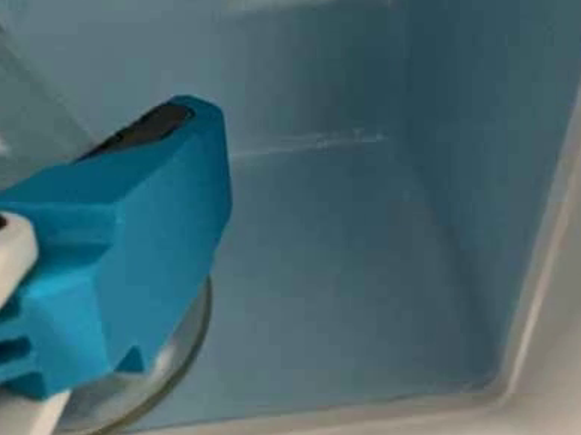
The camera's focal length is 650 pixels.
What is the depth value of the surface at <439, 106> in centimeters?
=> 21.2 cm
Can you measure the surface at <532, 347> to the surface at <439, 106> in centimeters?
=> 8.5 cm
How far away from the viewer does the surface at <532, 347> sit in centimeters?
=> 16.4 cm
